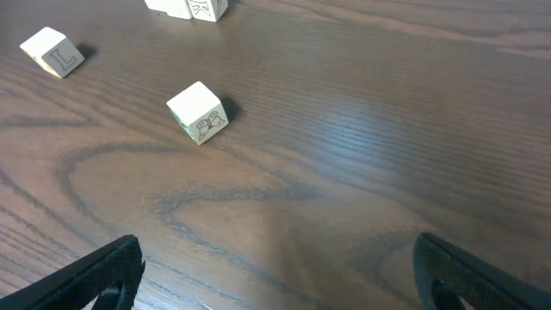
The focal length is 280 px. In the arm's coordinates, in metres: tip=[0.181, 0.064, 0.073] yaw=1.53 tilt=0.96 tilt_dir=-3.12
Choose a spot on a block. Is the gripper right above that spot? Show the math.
Block: at (48, 46)
Where the gripper would land: (284, 282)
Error right in the image ≈ -0.208 m
Error up in the image ≈ 0.188 m
Image right, in the arm's axes = (cos(yaw), sin(yaw)) = (cos(1.53), sin(1.53)) = (0.041, 0.999)
Image up, in the arm's axes = (-sin(yaw), cos(yaw)) = (-0.999, 0.041)
Move = error right × image right + error up × image up = -0.208 × (0.041, 0.999) + 0.188 × (-0.999, 0.041) = (-0.196, -0.200) m
Target = tip + move = (0.181, 0.064) + (-0.196, -0.200) = (-0.015, -0.136) m
Length of the move = √((-0.196)² + (-0.200)²) = 0.280 m
Lined up (within 0.02 m)? 0.280 ≥ 0.02, so no
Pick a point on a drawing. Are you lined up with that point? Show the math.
Drawing: at (213, 121)
Where the gripper would land: (284, 282)
Error right in the image ≈ -0.053 m
Error up in the image ≈ 0.110 m
Image right, in the arm's axes = (cos(yaw), sin(yaw)) = (cos(1.53), sin(1.53)) = (0.041, 0.999)
Image up, in the arm's axes = (-sin(yaw), cos(yaw)) = (-0.999, 0.041)
Move = error right × image right + error up × image up = -0.053 × (0.041, 0.999) + 0.110 × (-0.999, 0.041) = (-0.112, -0.048) m
Target = tip + move = (0.181, 0.064) + (-0.112, -0.048) = (0.069, 0.016) m
Length of the move = √((-0.112)² + (-0.048)²) = 0.122 m
Lined up (within 0.02 m)? 0.122 ≥ 0.02, so no
